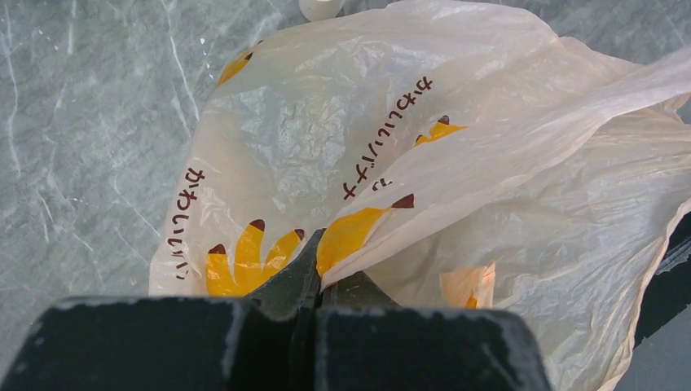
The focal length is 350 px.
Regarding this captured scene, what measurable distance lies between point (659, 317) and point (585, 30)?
0.284m

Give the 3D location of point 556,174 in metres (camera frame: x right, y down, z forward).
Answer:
(0.129, -0.014, 0.212)

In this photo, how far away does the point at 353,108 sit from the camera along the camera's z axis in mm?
194

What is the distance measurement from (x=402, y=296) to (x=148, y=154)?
0.745ft

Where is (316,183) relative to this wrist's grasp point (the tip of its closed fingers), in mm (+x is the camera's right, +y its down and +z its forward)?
(-9, -25, 45)

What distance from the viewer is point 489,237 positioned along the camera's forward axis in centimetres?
22.1

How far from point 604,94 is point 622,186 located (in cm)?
10.0

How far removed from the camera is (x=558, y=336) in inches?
8.09

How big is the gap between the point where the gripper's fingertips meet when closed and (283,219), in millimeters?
53

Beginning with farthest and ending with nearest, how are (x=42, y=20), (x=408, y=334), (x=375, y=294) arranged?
(x=42, y=20) → (x=375, y=294) → (x=408, y=334)

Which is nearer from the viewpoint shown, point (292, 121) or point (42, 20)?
point (292, 121)

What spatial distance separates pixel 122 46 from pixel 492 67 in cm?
27.9

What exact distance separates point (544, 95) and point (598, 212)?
0.083m

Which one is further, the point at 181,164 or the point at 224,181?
the point at 181,164

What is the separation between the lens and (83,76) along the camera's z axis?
0.908ft

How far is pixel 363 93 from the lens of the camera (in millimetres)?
193

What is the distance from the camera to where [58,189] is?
0.906 feet

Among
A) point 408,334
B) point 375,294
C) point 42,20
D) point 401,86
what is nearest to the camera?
point 408,334

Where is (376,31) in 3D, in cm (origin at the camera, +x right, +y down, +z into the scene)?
(1.8, -9.4, 19.9)

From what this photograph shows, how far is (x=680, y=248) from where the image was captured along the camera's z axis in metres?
0.338

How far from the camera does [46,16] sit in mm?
273

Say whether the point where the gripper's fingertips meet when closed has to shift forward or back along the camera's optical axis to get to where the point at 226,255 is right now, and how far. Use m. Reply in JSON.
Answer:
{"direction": "forward", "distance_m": 0.039}

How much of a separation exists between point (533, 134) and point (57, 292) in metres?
0.349

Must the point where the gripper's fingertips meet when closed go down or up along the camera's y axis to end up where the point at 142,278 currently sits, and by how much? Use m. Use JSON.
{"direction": "down", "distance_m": 0.048}

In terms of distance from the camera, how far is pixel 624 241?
0.205 meters

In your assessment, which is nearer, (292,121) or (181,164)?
(292,121)

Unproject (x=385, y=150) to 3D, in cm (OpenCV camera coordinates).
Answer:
(2.2, -2.6, 19.1)
